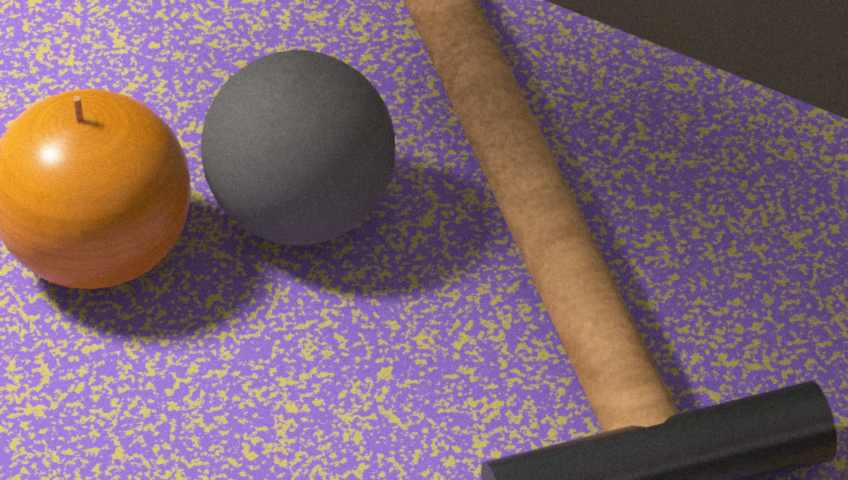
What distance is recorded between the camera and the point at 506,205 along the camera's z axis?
0.952m

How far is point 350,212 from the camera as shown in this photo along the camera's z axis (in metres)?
0.933

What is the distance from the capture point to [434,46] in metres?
1.007

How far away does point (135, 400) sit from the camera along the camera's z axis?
91.5 centimetres

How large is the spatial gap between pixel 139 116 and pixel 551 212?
14.2 cm

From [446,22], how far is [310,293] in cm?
12.3

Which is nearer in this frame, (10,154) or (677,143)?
(10,154)

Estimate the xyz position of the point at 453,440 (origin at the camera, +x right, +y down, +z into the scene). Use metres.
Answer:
(0.010, 0.065, 0.902)

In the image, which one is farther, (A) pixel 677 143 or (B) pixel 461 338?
(A) pixel 677 143

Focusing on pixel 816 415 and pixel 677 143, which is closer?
pixel 816 415

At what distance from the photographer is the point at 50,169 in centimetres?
90.8

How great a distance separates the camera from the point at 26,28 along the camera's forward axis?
1.045m

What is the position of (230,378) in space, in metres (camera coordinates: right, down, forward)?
(-0.064, 0.046, 0.922)

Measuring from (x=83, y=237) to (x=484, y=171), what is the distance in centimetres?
14.7

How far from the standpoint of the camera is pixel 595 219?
971 millimetres

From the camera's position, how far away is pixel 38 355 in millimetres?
930

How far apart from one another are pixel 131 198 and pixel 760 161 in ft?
0.757
